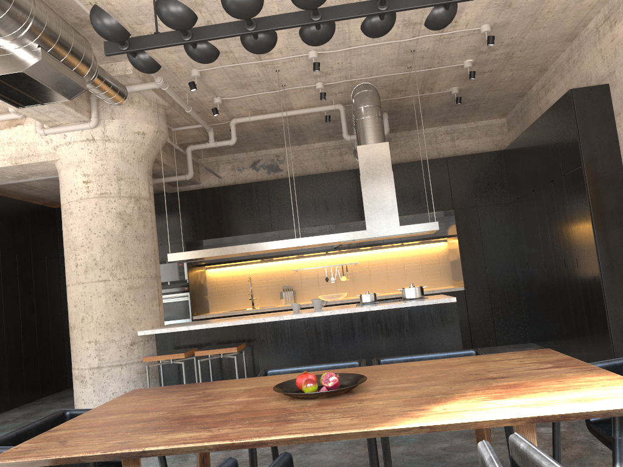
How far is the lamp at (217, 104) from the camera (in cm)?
699.3
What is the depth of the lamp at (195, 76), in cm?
606.7
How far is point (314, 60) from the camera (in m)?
5.868
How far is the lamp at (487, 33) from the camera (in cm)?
575.3
